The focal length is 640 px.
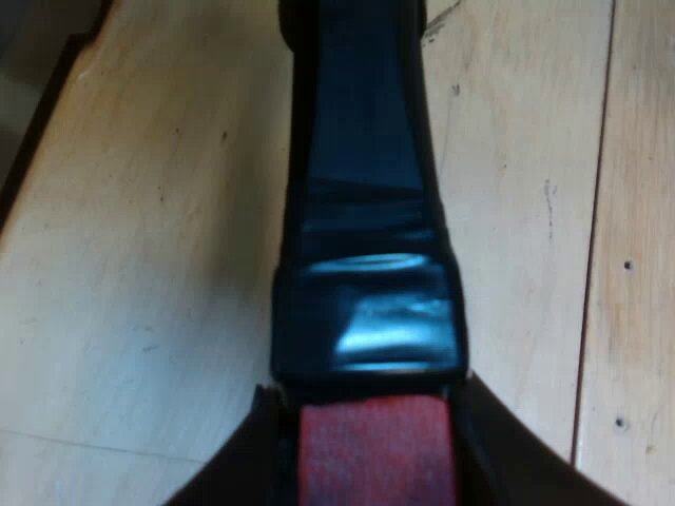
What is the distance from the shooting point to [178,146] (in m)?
0.299

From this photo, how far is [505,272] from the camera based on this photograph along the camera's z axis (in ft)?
0.916

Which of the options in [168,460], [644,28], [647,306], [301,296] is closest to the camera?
[301,296]

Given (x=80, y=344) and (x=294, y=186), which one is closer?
(x=294, y=186)

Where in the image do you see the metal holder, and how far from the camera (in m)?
(364, 306), 0.083 m

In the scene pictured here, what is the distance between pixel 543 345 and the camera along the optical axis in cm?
26.7

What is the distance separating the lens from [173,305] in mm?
270

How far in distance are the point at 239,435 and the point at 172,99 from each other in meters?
0.252

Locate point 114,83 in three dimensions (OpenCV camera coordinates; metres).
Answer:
(-0.112, -0.090, 0.311)

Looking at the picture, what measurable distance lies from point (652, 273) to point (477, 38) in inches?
5.68

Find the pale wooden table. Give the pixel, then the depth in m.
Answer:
(148, 232), 0.282 m

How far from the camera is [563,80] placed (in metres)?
0.319

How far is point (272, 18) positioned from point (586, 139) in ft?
0.549

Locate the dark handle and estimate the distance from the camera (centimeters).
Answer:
(364, 127), 9.6 centimeters

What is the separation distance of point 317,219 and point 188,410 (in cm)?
18.6

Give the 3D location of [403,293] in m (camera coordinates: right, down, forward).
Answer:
(0.008, 0.003, 0.084)

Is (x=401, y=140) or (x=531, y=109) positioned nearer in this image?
(x=401, y=140)

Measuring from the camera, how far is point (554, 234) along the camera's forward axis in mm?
287

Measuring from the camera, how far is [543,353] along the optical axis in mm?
266

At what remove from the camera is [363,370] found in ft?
0.262
